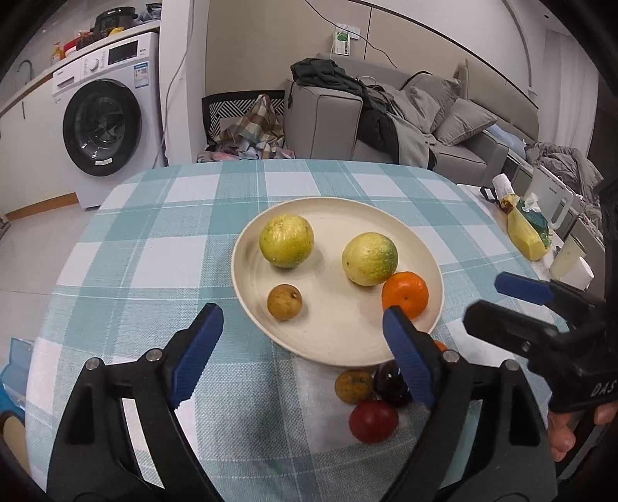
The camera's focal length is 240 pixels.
Q1. Is the small brown fruit at (x=284, y=296) narrow enough for gripper fingers that max out at 10 millimeters?
A1. No

Q2. In the camera image, is the small brown fruit at (x=284, y=296) up or down from the cream plate at (x=336, y=216)?
A2. down

Q3. Would getting the small brown fruit at (x=284, y=296) to the cream plate at (x=336, y=216) involve moving it closer to the camera or farther from the camera?
A3. farther

